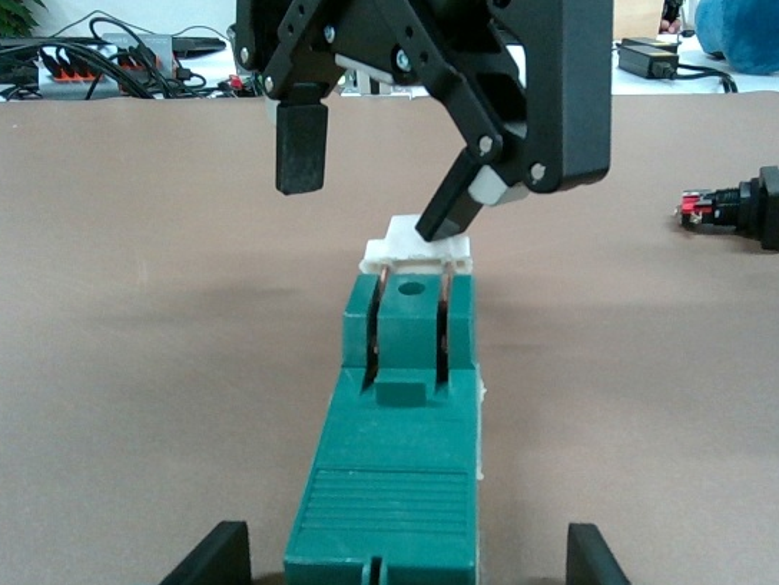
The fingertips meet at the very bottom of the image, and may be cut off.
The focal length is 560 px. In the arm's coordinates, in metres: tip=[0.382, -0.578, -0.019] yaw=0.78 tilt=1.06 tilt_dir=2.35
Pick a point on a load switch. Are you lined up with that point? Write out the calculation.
Load switch: at (391, 471)
Where the gripper would land if it went straight down: (406, 557)
Error right in the image ≈ -0.002 m
Error up in the image ≈ -0.002 m
Image right, in the arm's axes = (cos(yaw), sin(yaw)) = (cos(0.78), sin(0.78)) = (0.711, 0.703)
Image up, in the arm's axes = (-sin(yaw), cos(yaw)) = (-0.703, 0.711)
Move = error right × image right + error up × image up = -0.002 × (0.711, 0.703) + (-0.002) × (-0.703, 0.711) = (0.000, -0.003) m
Target = tip + move = (0.382, -0.578) + (0.000, -0.003) = (0.382, -0.581) m
Distance to move = √(0.000² + (-0.003)²) = 0.003 m
Lined up (within 0.02 m)? 0.003 < 0.02, so yes
